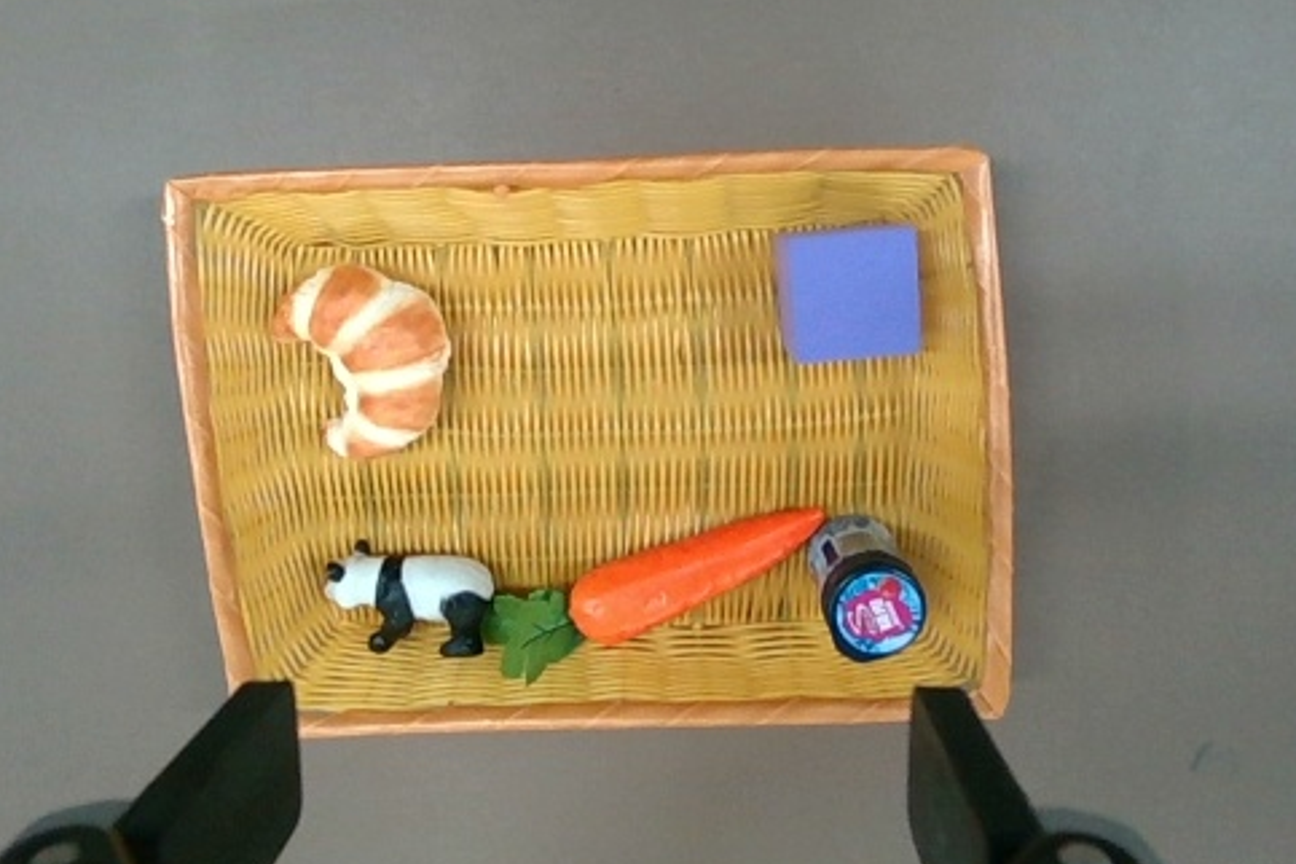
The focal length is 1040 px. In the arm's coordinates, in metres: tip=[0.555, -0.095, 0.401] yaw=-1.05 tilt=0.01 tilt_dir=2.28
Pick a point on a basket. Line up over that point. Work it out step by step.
Basket: pixel (626, 409)
Spot straight below the gripper: (656, 403)
Error right in the picture ≈ -0.016 m
Error up in the picture ≈ -0.002 m
Picture right, in the arm's axes = (cos(yaw), sin(yaw)) = (cos(-1.05), sin(-1.05)) = (0.498, -0.867)
Picture up, in the arm's axes = (-sin(yaw), cos(yaw)) = (0.867, 0.498)
Move = error right * picture right + error up * picture up = -0.016 * (0.498, -0.867) + (-0.002) * (0.867, 0.498) = (-0.010, 0.013) m
Goal = tip + move = (0.555, -0.095) + (-0.010, 0.013) = (0.545, -0.082) m
Length of the move = sqrt((-0.010)^2 + 0.013^2) = 0.016 m
Lined up already (within 0.02 m)? 0.016 < 0.02, so yes
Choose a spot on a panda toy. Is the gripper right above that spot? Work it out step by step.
Panda toy: pixel (425, 586)
Spot straight below the gripper: (656, 403)
Error right in the picture ≈ -0.123 m
Error up in the picture ≈ -0.090 m
Picture right, in the arm's axes = (cos(yaw), sin(yaw)) = (cos(-1.05), sin(-1.05)) = (0.498, -0.867)
Picture up, in the arm's axes = (-sin(yaw), cos(yaw)) = (0.867, 0.498)
Move = error right * picture right + error up * picture up = -0.123 * (0.498, -0.867) + (-0.090) * (0.867, 0.498) = (-0.139, 0.062) m
Goal = tip + move = (0.555, -0.095) + (-0.139, 0.062) = (0.416, -0.033) m
Length of the move = sqrt((-0.139)^2 + 0.062^2) = 0.152 m
Lined up (within 0.02 m)? 0.152 >= 0.02, so no
